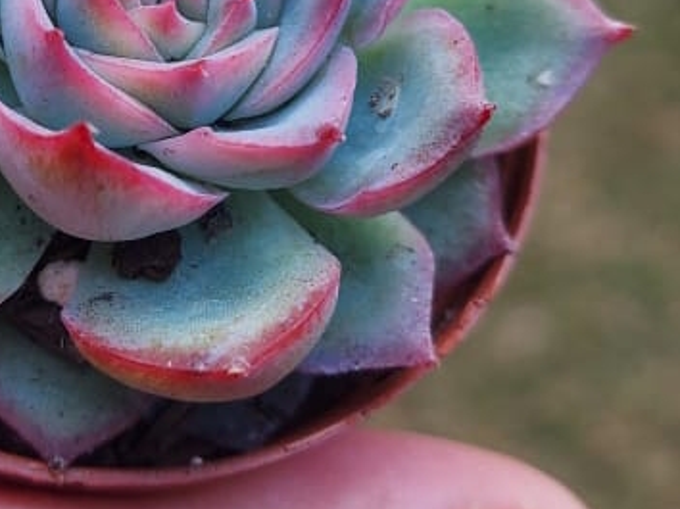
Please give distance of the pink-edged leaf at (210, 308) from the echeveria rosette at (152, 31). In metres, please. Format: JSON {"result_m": 0.019}
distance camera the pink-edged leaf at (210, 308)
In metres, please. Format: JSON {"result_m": 0.137}
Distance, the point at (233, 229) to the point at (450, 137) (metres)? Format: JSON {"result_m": 0.018}
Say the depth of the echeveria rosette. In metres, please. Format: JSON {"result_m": 0.140}
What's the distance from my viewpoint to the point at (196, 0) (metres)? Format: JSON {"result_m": 0.143}
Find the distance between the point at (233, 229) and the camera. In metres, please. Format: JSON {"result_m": 0.143}
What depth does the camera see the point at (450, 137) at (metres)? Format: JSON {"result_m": 0.135}
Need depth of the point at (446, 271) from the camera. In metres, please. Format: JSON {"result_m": 0.154}
